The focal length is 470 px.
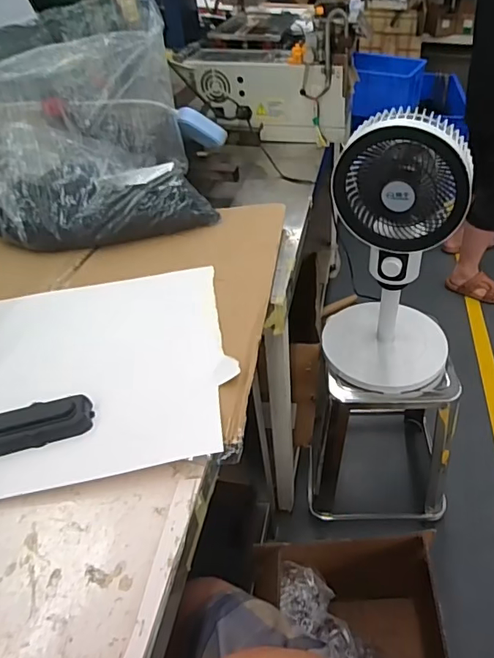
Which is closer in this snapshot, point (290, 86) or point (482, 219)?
point (290, 86)

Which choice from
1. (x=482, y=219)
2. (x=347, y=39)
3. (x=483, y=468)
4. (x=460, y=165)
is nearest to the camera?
(x=460, y=165)

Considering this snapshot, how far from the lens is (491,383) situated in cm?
149.9

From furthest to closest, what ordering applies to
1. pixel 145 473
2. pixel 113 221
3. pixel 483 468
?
1. pixel 483 468
2. pixel 113 221
3. pixel 145 473

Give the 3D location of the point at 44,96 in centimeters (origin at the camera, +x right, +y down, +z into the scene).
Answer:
(-32.4, -38.7, 88.7)

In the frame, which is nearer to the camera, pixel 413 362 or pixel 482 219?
pixel 413 362

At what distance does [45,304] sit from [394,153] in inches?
22.96

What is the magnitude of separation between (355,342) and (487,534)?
0.624m

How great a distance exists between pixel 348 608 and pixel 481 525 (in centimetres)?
39.4

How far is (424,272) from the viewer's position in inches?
78.16

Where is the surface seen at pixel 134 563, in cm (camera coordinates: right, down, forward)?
(-10.0, 22.3, 45.8)

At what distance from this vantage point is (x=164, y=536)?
0.473 metres

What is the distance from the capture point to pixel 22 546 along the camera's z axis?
49.2 centimetres

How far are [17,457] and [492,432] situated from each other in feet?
4.285

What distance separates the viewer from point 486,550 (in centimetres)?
106.1

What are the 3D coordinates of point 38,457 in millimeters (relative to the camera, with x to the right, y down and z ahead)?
(-222, 146, 566)

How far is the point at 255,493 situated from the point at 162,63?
0.848m

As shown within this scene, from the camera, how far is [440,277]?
1949mm

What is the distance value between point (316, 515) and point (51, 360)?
84.2 centimetres

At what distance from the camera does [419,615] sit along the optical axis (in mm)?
995

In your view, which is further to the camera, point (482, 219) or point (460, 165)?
point (482, 219)

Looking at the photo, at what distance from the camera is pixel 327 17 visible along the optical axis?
107.2 centimetres

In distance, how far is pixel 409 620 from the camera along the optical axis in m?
1.005
